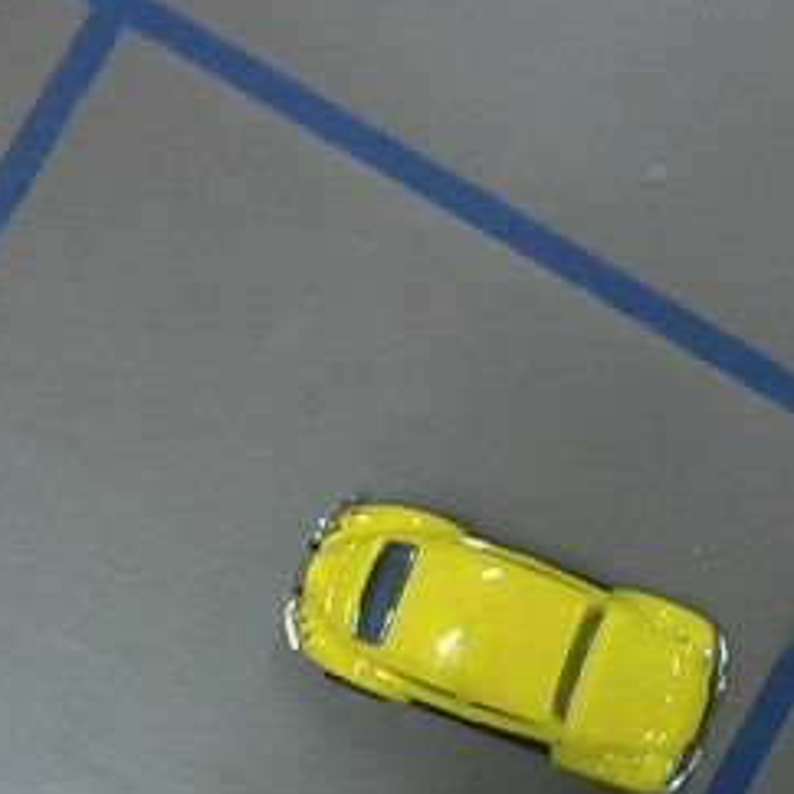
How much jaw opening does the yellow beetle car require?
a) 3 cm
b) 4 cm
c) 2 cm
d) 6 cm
b
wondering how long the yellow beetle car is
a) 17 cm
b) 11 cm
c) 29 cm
b
